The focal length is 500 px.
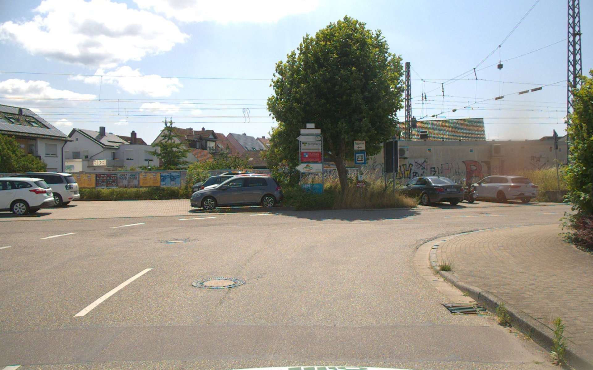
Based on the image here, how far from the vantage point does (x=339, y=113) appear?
89.3 ft

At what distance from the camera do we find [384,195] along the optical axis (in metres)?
24.3

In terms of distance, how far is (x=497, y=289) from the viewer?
21.5 ft

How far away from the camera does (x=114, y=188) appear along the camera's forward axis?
30.8m

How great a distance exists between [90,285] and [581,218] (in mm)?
9762

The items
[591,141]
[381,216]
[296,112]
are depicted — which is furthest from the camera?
[296,112]

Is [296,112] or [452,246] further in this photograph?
[296,112]

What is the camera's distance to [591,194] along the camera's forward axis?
402 inches

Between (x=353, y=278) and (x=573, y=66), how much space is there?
2703 cm

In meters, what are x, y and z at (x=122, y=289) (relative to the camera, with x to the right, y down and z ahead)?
(-2.57, 1.47, 7.16)

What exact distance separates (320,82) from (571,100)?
12930mm

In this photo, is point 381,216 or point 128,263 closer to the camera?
point 128,263

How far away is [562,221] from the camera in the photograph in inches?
439

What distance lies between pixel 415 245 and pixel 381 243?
80cm

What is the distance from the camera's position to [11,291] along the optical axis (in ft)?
24.1

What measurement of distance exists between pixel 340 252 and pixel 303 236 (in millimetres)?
2961

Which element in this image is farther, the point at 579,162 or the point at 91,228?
the point at 91,228

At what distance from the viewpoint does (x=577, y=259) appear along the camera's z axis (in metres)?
8.66

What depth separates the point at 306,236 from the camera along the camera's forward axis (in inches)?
539

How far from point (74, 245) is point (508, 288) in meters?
10.2

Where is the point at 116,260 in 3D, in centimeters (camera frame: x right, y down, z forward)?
(-371, 149, 1000)

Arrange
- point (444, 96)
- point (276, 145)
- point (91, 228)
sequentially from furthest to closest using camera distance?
point (444, 96) > point (276, 145) > point (91, 228)

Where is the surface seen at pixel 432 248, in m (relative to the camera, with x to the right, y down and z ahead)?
(3.00, 1.45, 11.44)
